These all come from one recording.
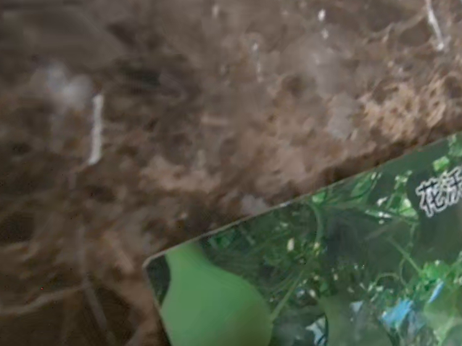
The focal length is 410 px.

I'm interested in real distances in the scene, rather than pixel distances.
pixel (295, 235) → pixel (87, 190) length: 0.045 metres
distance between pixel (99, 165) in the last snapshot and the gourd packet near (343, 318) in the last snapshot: 0.065 metres
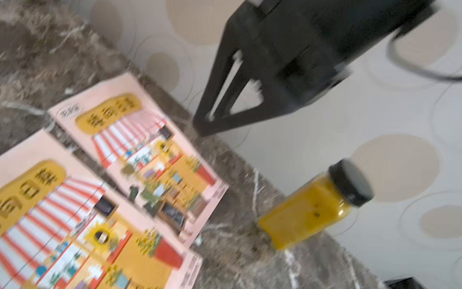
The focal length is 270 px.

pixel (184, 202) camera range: 0.264 metres
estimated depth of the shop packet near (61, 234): 0.166 metres
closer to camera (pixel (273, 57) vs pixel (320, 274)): pixel (273, 57)
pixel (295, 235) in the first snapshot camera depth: 0.100 metres
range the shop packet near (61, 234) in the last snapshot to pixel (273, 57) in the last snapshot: 0.176 metres
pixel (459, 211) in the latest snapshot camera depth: 0.441 metres
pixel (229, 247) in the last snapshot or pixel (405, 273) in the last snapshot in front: pixel (229, 247) in the last snapshot
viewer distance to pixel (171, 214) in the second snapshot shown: 0.244 metres
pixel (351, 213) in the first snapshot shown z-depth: 0.103 metres
